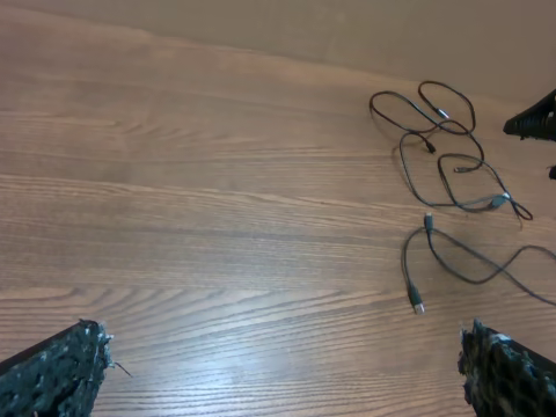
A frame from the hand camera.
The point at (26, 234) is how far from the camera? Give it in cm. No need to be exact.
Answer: 49 cm.
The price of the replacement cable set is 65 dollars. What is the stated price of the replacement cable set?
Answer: The stated price is 65 dollars.
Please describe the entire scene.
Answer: A brown wood-grain surface fills most of the view, and its left and central areas are largely empty. Dark cables with connectors lie in loose loops on the right side. Dark, textured gripper fingers extend into both lower corners, and another dark object is partly visible at the right edge.
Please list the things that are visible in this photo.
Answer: Dark cables, a wooden surface, and dark, textured gripper parts at the edges are visible.
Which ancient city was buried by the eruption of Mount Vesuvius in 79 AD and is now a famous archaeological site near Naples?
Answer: Pompeii
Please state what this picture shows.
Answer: The picture shows a wood-grain surface with dark cables lying on its right side and dark gripper fingers at the lower corners.
